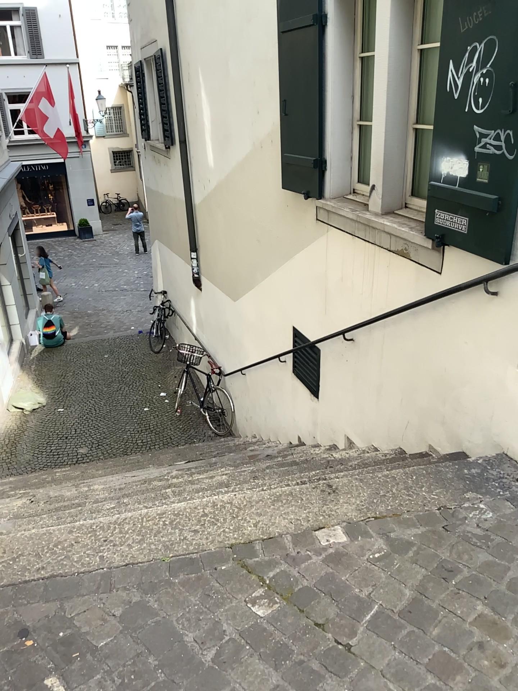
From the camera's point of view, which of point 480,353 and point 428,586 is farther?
point 480,353

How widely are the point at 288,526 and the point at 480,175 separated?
1674 mm

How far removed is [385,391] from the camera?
3.73 m

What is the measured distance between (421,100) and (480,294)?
1217 mm

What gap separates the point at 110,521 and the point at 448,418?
5.88ft

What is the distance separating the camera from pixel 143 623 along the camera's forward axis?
1804 mm

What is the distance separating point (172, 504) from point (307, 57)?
3.02m

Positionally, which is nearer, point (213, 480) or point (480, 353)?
point (480, 353)

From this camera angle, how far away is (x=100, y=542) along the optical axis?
2172 mm

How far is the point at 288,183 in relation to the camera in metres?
4.26

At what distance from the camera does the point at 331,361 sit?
14.8 ft

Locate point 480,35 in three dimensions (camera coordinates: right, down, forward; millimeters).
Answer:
(912, -1241, 2352)

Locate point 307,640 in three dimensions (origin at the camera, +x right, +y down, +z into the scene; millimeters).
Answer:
(148, 899, 1709)

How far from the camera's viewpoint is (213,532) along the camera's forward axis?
2201 millimetres

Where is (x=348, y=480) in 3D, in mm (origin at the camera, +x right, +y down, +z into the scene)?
(394, 623, 2506)

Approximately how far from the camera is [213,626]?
178 centimetres

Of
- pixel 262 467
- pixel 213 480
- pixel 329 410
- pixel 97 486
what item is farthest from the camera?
pixel 329 410

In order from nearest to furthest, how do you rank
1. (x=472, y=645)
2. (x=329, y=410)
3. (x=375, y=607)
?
1. (x=472, y=645)
2. (x=375, y=607)
3. (x=329, y=410)

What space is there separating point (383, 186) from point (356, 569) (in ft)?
7.79

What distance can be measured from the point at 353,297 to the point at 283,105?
57.3 inches

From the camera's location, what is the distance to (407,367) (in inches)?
135

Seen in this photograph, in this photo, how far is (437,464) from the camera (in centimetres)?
262

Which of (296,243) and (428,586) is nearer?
(428,586)
